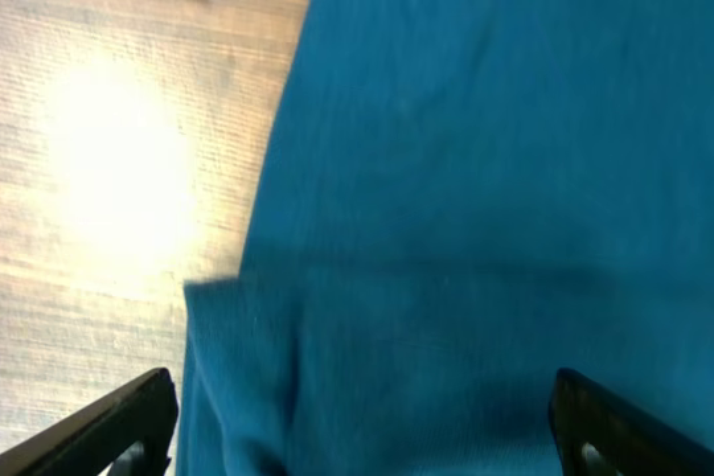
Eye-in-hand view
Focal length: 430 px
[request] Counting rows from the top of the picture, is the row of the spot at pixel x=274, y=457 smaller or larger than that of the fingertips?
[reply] Larger
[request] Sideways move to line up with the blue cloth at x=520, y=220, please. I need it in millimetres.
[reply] Right: 61 millimetres
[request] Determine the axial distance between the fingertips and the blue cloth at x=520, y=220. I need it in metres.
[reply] Around 0.084 metres
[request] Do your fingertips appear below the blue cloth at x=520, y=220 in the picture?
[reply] Yes
